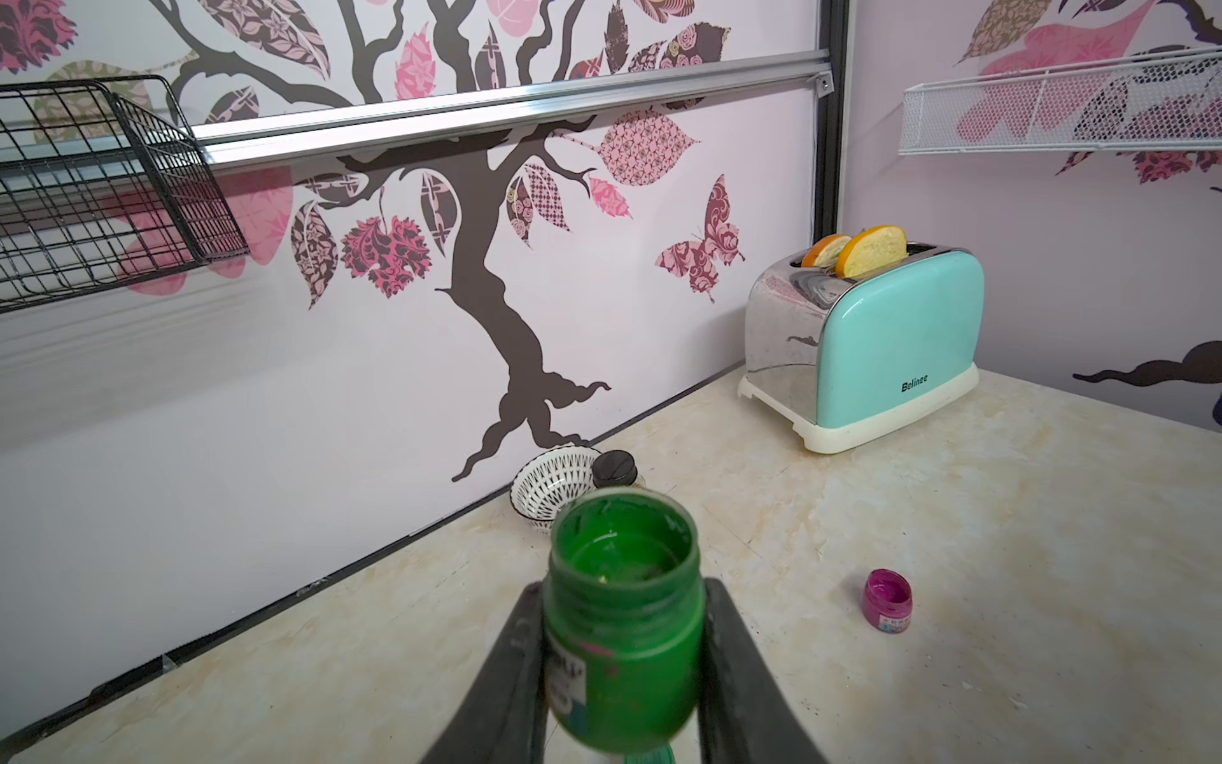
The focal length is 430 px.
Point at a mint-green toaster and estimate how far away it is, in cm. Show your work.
Position in the image: (859, 348)
Endpoints: (854, 446), (865, 274)
Span in the image = √((865 - 854)² + (446 - 274)²) = 172 px
Real span ≈ 18.9 cm
Distance = focal length × real span / span in the image = 430 × 18.9 / 172 = 47.2 cm
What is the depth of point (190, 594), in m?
0.448
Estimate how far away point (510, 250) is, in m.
0.535
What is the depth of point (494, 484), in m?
0.606
